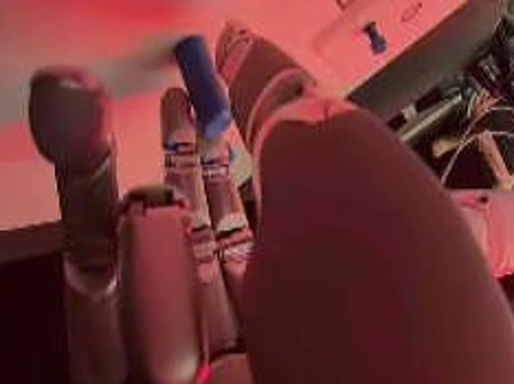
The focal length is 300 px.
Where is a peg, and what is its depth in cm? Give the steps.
Position in the image: (200, 84)
Endpoints: (188, 39), (220, 134)
Size in pixels = √((220 - 188)² + (134 - 39)²) = 100 px
Actual size ≈ 4.1 cm
Distance = focal length × actual size / size in pixels = 300 × 4.1 / 100 = 12.3 cm
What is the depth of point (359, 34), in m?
0.226
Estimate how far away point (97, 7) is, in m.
0.094
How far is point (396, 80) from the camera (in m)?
0.428
